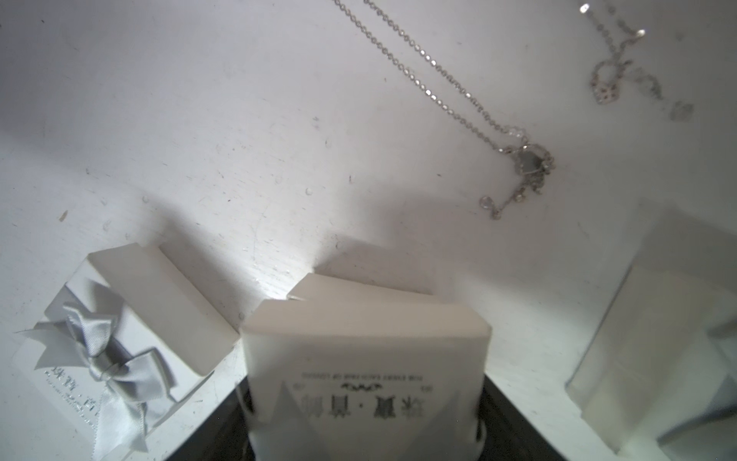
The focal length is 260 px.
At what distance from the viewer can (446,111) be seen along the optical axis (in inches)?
5.03

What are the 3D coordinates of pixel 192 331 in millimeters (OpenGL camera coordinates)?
(-87, -49, -130)

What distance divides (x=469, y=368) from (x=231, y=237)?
13.1 cm

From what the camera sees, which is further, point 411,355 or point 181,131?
point 181,131

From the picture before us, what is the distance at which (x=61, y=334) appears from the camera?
118 millimetres

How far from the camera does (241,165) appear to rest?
0.140 meters

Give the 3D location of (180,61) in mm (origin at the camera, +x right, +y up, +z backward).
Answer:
(-98, 81, -136)

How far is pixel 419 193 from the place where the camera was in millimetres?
133

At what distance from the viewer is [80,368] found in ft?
0.402

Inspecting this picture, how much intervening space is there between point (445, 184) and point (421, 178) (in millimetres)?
13

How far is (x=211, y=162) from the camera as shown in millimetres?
141

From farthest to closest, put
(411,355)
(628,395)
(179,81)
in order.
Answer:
(179,81), (628,395), (411,355)

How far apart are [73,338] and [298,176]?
0.393 ft

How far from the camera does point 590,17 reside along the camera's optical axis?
117 mm

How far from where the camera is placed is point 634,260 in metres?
0.127

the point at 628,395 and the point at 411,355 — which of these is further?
the point at 628,395

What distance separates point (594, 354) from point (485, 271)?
0.064m

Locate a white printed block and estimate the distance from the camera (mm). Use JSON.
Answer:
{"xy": [366, 359], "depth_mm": 70}
